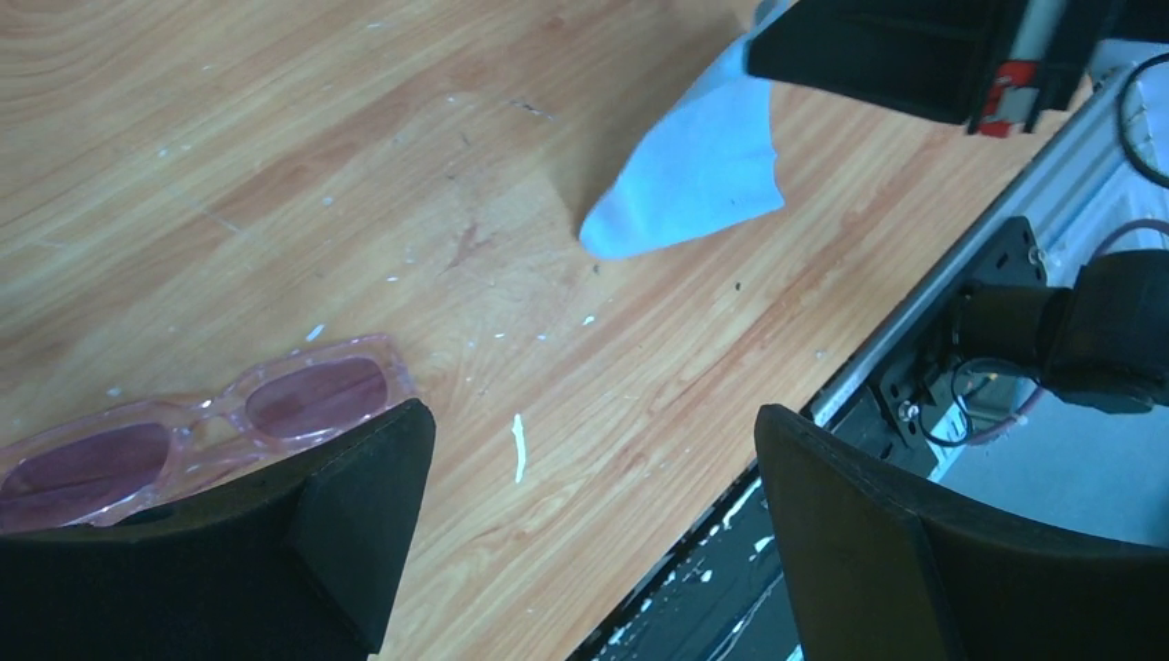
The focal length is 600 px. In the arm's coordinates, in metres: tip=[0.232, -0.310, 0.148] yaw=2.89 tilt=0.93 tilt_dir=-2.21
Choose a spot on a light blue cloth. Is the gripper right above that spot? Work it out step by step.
Light blue cloth: at (695, 179)
Spot straight below the gripper: (459, 363)
Offset right in the picture ≈ 0.113 m
Offset up in the picture ≈ 0.093 m
Picture right, in the arm's axes = (cos(yaw), sin(yaw)) = (cos(2.89), sin(2.89)) = (-0.969, 0.249)
Picture up, in the arm's axes = (-sin(yaw), cos(yaw)) = (-0.249, -0.969)
Move = offset right · picture right + offset up · picture up = 0.113 · (-0.969, 0.249) + 0.093 · (-0.249, -0.969) = (-0.133, -0.062) m
Goal = tip + move = (0.232, -0.310) + (-0.133, -0.062) = (0.099, -0.372) m
Length of the move = √((-0.133)² + (-0.062)²) = 0.147 m
Lined up (within 0.02 m)? 0.147 ≥ 0.02, so no
